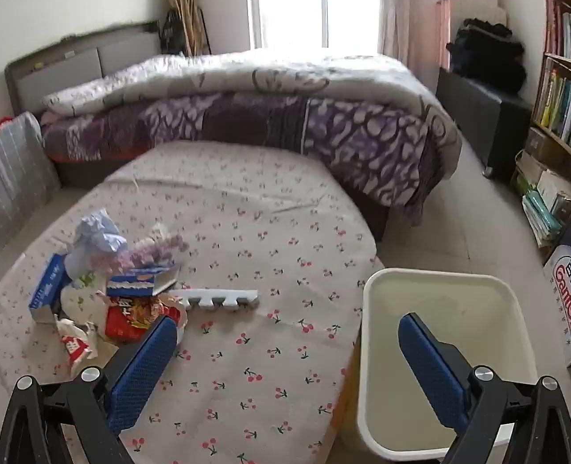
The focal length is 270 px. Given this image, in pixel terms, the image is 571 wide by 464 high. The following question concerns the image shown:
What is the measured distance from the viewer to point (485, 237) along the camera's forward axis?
2.345 feet

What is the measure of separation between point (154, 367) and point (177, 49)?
2743mm

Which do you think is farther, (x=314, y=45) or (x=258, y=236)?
(x=314, y=45)

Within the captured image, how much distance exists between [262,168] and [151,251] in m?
0.270

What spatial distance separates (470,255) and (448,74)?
1.617 metres

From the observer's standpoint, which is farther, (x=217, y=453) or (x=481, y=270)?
(x=481, y=270)

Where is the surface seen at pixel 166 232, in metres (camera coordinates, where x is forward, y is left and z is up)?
(0.375, 0.175, 0.000)

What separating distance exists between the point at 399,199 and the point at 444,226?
0.352 m

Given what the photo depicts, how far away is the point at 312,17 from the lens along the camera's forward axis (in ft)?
6.469

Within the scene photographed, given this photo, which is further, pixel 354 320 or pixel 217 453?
pixel 354 320

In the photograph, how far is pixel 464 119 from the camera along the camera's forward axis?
124.4cm

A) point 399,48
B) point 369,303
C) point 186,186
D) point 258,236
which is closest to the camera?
point 369,303

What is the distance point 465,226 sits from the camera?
75.8 centimetres

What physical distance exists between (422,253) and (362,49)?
2218 millimetres

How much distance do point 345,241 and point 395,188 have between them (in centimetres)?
23.9

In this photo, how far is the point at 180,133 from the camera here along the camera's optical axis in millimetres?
674

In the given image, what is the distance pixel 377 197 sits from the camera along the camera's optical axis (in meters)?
0.538

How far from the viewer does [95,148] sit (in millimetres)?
828

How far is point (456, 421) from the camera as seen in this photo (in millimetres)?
53

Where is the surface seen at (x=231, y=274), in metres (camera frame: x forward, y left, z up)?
(0.327, 0.065, -0.052)

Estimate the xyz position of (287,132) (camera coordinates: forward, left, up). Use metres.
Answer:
(0.585, -0.005, 0.223)

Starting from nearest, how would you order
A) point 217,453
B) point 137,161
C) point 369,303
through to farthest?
point 217,453 → point 369,303 → point 137,161

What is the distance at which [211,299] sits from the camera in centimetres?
28.7
